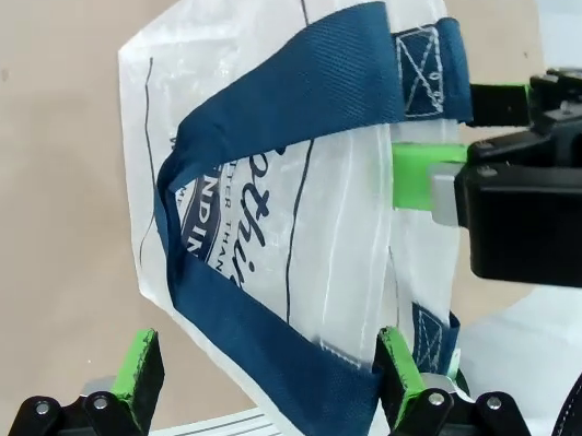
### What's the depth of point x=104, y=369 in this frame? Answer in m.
Roughly 0.38 meters

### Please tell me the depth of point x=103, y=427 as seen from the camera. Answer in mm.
Roughly 79 millimeters

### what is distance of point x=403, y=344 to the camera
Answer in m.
Roughly 0.12 meters

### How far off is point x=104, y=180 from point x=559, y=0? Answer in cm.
Roughly 90 centimeters

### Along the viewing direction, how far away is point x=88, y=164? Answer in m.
Roughly 0.35 meters

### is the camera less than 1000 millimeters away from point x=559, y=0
Yes

